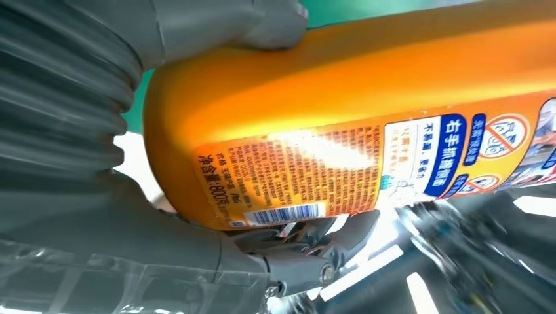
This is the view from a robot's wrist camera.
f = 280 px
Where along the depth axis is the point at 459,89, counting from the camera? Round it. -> 8cm
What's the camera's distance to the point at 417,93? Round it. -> 8cm
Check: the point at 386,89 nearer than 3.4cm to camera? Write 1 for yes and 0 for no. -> 0
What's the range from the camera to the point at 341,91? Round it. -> 8cm
